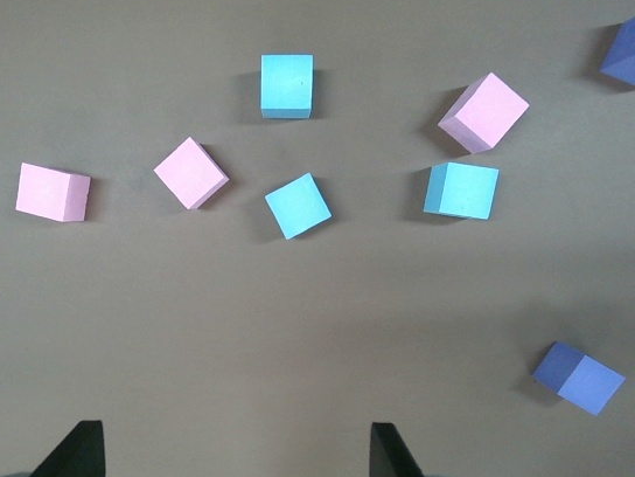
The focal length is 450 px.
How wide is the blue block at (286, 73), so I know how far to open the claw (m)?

Something like 0.060 meters.

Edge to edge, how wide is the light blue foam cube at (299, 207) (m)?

About 0.060 meters.

